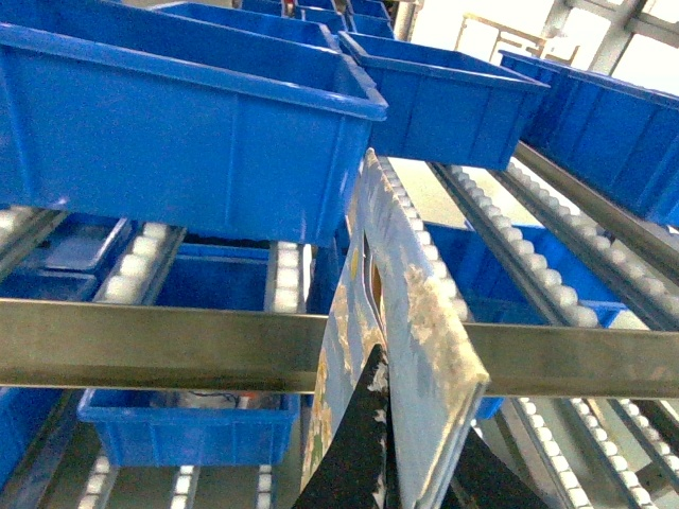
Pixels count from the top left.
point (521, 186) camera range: 31 inches
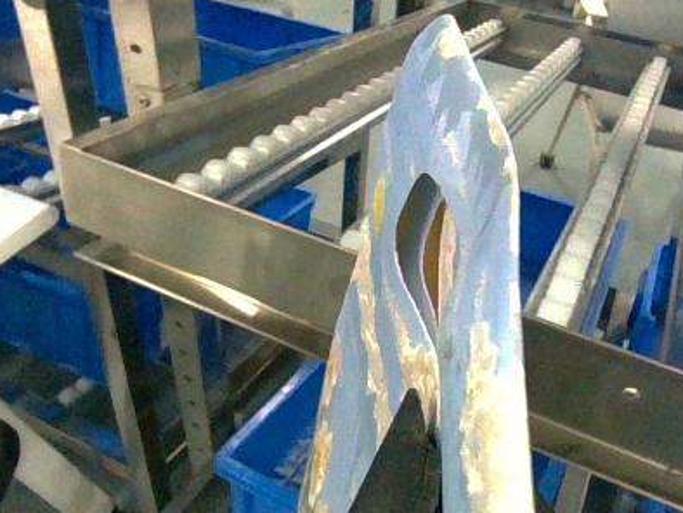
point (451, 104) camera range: 4 inches
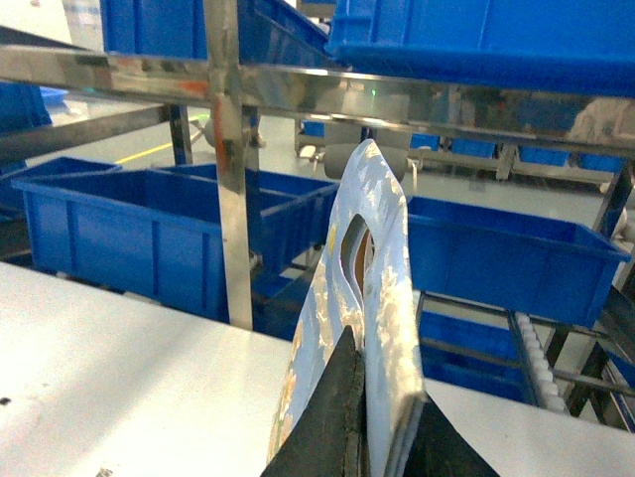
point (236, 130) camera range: 17 inches
